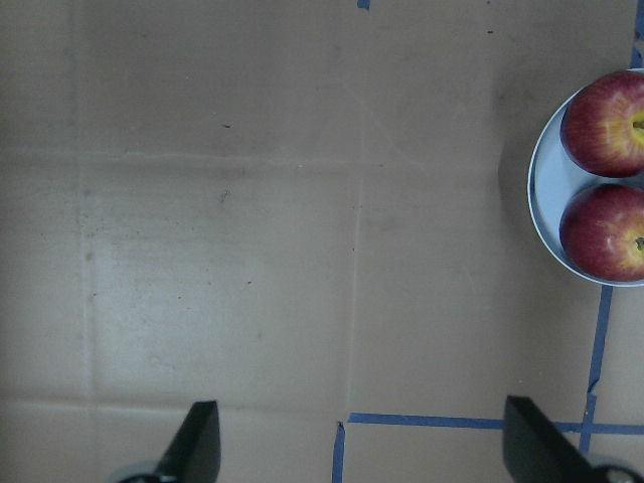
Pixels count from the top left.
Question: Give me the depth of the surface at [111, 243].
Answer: Its depth is about 42.4cm.

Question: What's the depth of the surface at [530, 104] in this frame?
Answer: The depth is 40.1cm.

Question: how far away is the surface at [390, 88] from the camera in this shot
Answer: Depth: 40.1cm.

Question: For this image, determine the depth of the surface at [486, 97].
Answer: Roughly 40.0cm from the viewpoint.

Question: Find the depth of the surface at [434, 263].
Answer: I'd say 42.3cm.

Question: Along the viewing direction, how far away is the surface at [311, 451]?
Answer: 45.2cm from the camera.

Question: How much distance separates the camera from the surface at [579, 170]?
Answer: Maybe 39.7cm.

